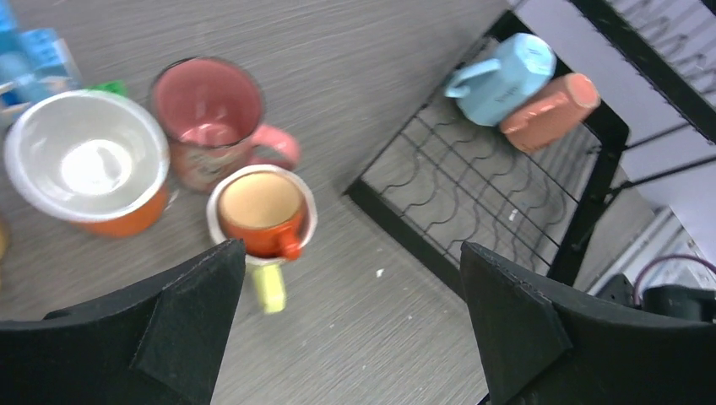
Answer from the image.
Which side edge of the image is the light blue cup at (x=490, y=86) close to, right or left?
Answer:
right
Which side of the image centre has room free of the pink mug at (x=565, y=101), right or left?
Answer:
left
